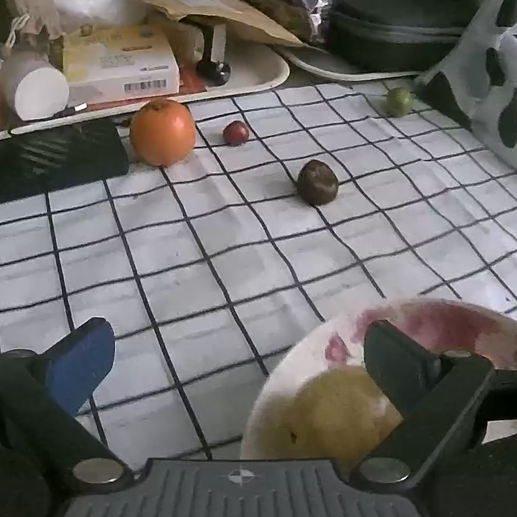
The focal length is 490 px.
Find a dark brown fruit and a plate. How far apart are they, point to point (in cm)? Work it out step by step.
Dark brown fruit: at (317, 183), depth ≈ 34.8 cm
Plate: at (440, 324), depth ≈ 25.3 cm
Difference in the image plane ≈ 10.2 cm
Depth difference = 34.8 − 25.3 = 9.5 cm
Total distance = √(difference in the image plane² + depth difference²) = √(10.2² + 9.5²) = 13.9 cm
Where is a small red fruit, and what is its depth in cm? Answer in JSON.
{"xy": [234, 132], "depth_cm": 40.0}
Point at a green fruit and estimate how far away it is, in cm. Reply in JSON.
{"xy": [397, 100], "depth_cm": 45.3}
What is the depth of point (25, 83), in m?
0.37
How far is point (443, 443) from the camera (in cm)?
6.5
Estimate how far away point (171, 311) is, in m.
0.28
